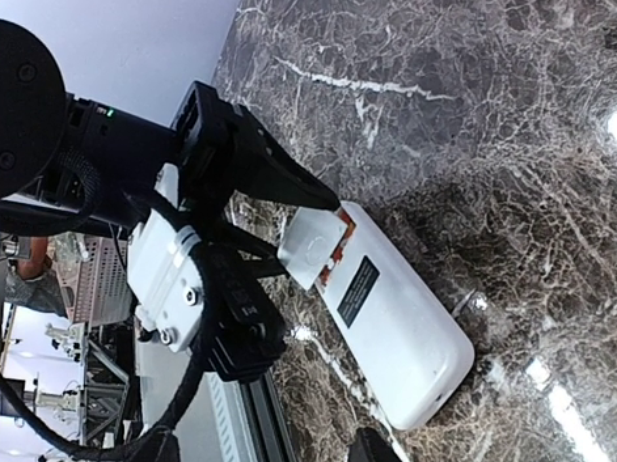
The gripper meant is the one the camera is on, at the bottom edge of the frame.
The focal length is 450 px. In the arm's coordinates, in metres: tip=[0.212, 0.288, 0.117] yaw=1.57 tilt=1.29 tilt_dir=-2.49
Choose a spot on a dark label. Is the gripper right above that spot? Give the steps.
Dark label: at (364, 279)
Where the gripper would land: (533, 411)
Offset right in the picture ≈ -0.078 m
Offset up in the picture ≈ 0.075 m
Picture right, in the arm's axes = (cos(yaw), sin(yaw)) = (cos(1.57), sin(1.57)) = (0.001, 1.000)
Picture up, in the arm's axes = (-sin(yaw), cos(yaw)) = (-1.000, 0.001)
Move = offset right * picture right + offset up * picture up = -0.078 * (0.001, 1.000) + 0.075 * (-1.000, 0.001) = (-0.075, -0.078) m
Goal = tip + move = (0.212, 0.288) + (-0.075, -0.078) = (0.137, 0.210) m
Length of the move = sqrt((-0.075)^2 + (-0.078)^2) = 0.108 m
Lined up (within 0.02 m)? 0.108 >= 0.02, so no
